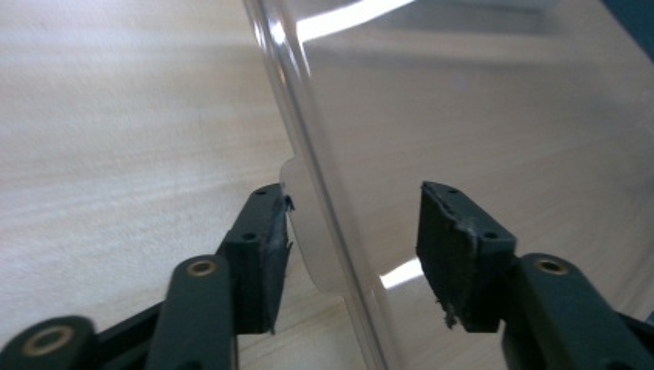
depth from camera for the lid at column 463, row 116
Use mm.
216 millimeters.
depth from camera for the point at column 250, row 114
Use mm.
142 millimeters.
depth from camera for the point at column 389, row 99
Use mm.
191 millimeters.
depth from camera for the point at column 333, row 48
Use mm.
188 millimeters.
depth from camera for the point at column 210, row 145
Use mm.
128 millimeters.
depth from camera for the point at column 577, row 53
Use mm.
368 millimeters.
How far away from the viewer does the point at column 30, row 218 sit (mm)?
94 millimeters.
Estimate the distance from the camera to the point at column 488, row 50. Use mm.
275 millimeters.
